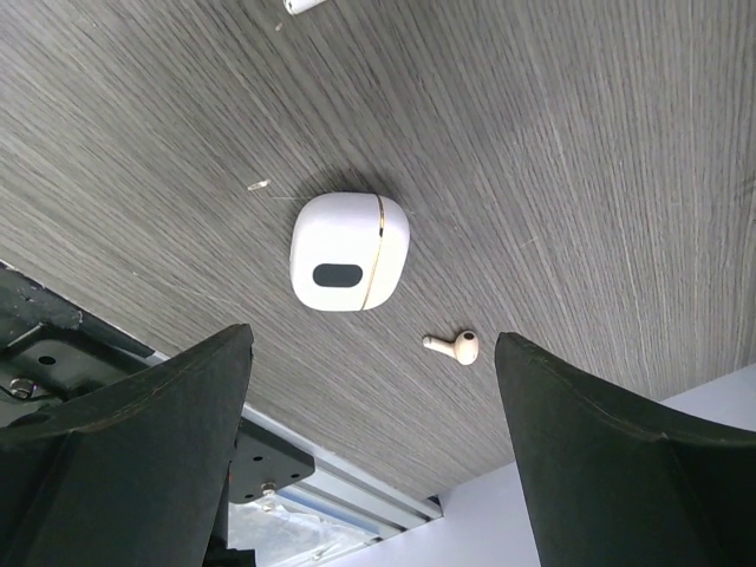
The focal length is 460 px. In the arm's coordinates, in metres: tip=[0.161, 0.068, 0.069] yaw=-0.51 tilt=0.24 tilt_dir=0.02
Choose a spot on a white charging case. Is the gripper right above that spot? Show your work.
White charging case: pixel (350, 241)
Where the gripper would land: (353, 270)
Error right in the picture ~ 0.000 m
Error up in the picture ~ 0.013 m
Picture right, in the arm's axes = (cos(yaw), sin(yaw)) = (cos(-0.51), sin(-0.51)) = (0.873, -0.488)
Picture up, in the arm's axes = (-sin(yaw), cos(yaw)) = (0.488, 0.873)
Move = error right * picture right + error up * picture up = 0.000 * (0.873, -0.488) + 0.013 * (0.488, 0.873) = (0.006, 0.011) m
Target = tip + move = (0.161, 0.068) + (0.006, 0.011) = (0.167, 0.079) m
Distance to move = sqrt(0.006**2 + 0.011**2) = 0.013 m
Lined up (within 0.02 m)? 0.013 < 0.02, so yes
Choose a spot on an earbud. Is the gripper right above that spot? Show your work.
Earbud: pixel (463, 349)
Where the gripper would land: (353, 270)
Error right in the picture ~ 0.061 m
Error up in the picture ~ -0.082 m
Picture right, in the arm's axes = (cos(yaw), sin(yaw)) = (cos(-0.51), sin(-0.51)) = (0.873, -0.488)
Picture up, in the arm's axes = (-sin(yaw), cos(yaw)) = (0.488, 0.873)
Move = error right * picture right + error up * picture up = 0.061 * (0.873, -0.488) + (-0.082) * (0.488, 0.873) = (0.013, -0.101) m
Target = tip + move = (0.161, 0.068) + (0.013, -0.101) = (0.174, -0.033) m
Distance to move = sqrt(0.013**2 + (-0.101)**2) = 0.102 m
Lined up (within 0.02 m)? 0.102 >= 0.02, so no
